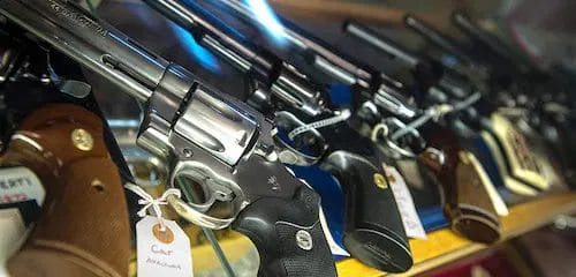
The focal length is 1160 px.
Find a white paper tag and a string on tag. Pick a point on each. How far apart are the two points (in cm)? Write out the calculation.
White paper tag: pixel (404, 203), depth ~ 95.9 cm
String on tag: pixel (436, 114), depth ~ 103.4 cm
Offset in the image plane ~ 8.2 cm
Depth offset = 103.4 - 95.9 = 7.5 cm
Distance = sqrt(offset in the image plane**2 + depth offset**2) = sqrt(8.2**2 + 7.5**2) = 11.1 cm
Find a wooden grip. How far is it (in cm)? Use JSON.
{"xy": [462, 188], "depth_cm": 97.5}
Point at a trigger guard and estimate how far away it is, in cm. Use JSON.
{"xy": [202, 208], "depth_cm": 81.2}
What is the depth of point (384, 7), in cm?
114.3
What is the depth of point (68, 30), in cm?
78.2
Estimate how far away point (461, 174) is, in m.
0.987
